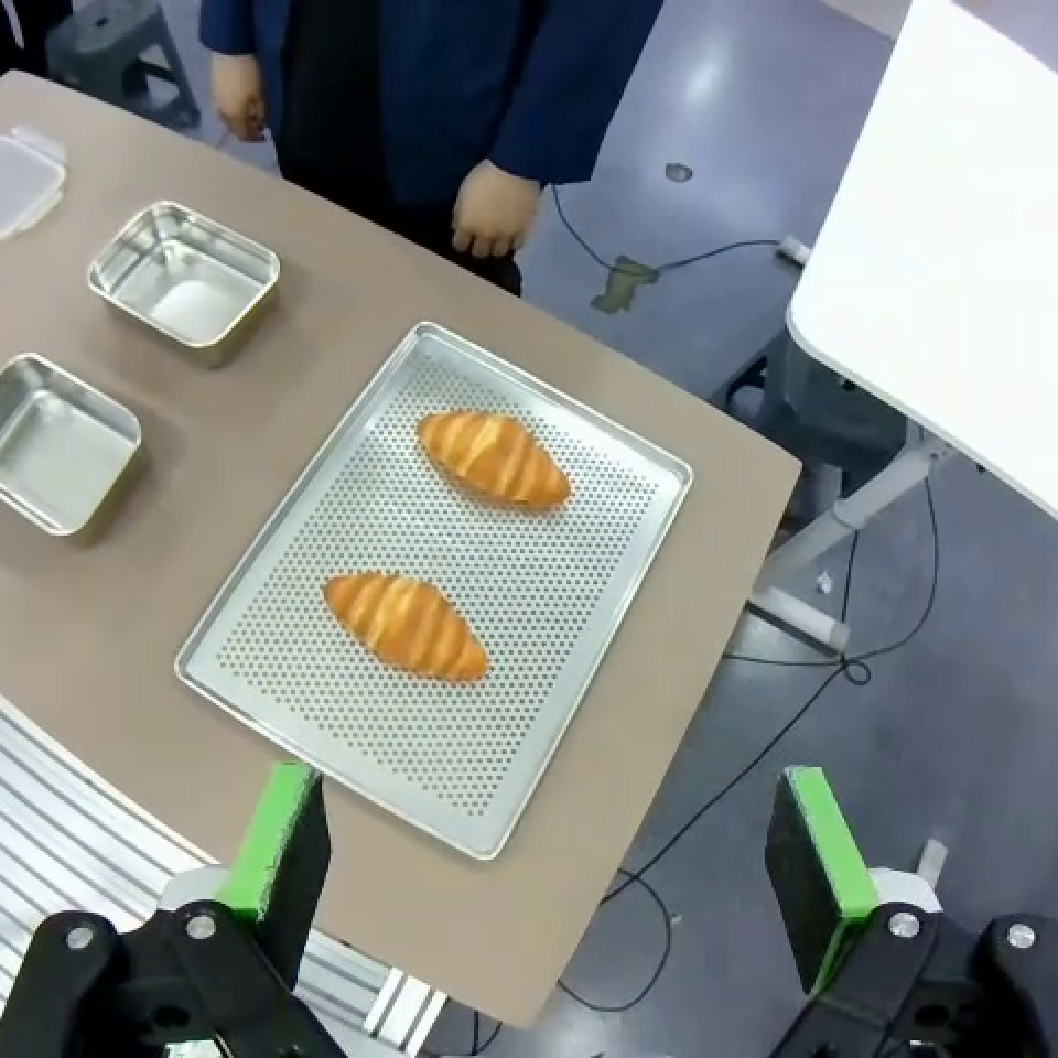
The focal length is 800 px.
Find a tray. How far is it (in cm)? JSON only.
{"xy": [305, 673], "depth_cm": 63.4}
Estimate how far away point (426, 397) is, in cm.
73.8
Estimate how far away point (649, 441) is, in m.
0.77
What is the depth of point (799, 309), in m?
0.86
